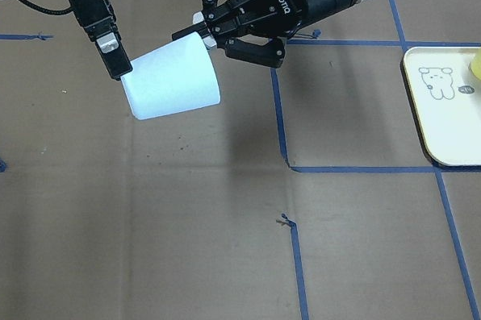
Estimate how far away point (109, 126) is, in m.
0.885
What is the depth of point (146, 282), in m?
0.772
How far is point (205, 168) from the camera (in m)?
0.858
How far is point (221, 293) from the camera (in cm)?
77.0
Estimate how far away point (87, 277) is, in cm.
77.2
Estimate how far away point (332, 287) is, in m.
0.780
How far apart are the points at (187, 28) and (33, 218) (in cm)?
40.7
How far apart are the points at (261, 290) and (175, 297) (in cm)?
11.8
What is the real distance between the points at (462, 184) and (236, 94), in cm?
37.3
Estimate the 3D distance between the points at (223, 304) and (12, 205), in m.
0.331
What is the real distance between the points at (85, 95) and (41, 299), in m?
0.315
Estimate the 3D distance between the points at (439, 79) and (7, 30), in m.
0.742
